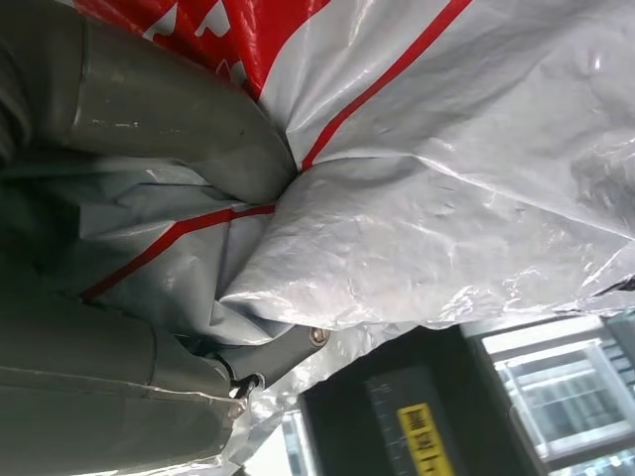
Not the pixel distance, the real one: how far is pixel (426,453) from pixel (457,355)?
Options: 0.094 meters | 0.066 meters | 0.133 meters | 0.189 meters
0.066 meters
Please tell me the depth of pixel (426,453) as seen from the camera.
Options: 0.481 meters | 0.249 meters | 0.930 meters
0.249 meters
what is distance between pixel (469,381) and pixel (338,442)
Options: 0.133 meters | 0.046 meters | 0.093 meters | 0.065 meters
0.093 meters
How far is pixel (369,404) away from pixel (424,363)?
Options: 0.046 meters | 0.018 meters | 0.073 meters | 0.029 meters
0.046 meters
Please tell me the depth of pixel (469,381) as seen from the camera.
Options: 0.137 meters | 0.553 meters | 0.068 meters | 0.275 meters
0.275 meters
